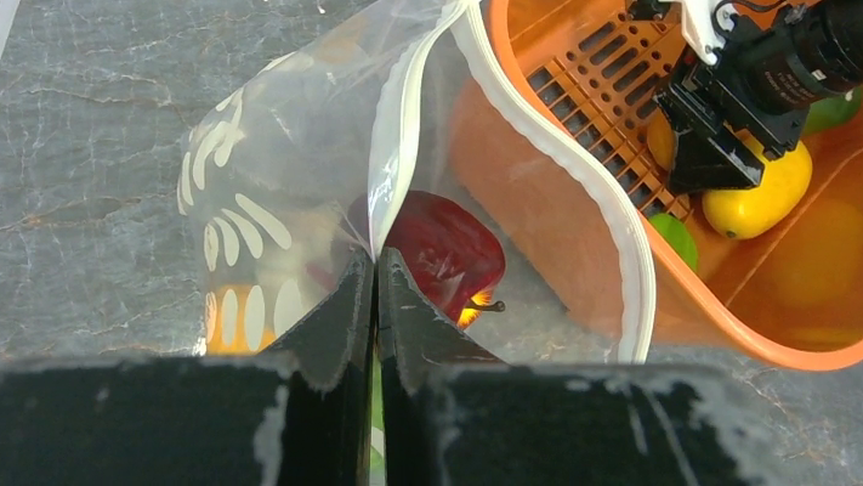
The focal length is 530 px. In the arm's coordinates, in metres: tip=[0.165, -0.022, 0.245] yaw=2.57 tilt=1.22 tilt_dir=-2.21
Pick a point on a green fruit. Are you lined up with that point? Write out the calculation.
Green fruit: at (834, 118)
Where the gripper would land, going straight down: (376, 261)
Gap right in the image ~ 0.392 m
Gap up in the image ~ 0.156 m
Image right, in the arm's axes = (cos(yaw), sin(yaw)) = (cos(2.57), sin(2.57)) = (-0.841, 0.541)
Image up, in the arm's axes = (-sin(yaw), cos(yaw)) = (-0.541, -0.841)
Move = gap right * image right + gap up * image up = 0.392 * (-0.841, 0.541) + 0.156 * (-0.541, -0.841) = (-0.414, 0.081) m
Goal = tip + move = (0.165, -0.022) + (-0.414, 0.081) = (-0.249, 0.059) m
Length of the move = sqrt((-0.414)**2 + 0.081**2) = 0.422 m
Lined up (within 0.02 m)? 0.422 >= 0.02, so no
